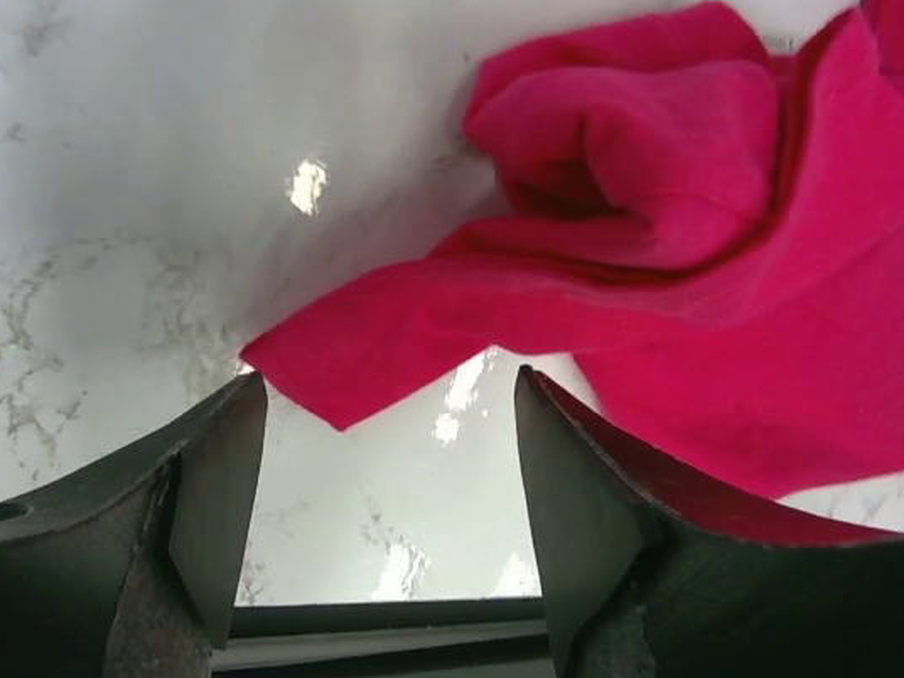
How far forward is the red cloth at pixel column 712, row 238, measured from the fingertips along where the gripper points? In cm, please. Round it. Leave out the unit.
3
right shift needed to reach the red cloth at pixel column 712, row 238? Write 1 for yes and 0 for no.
1
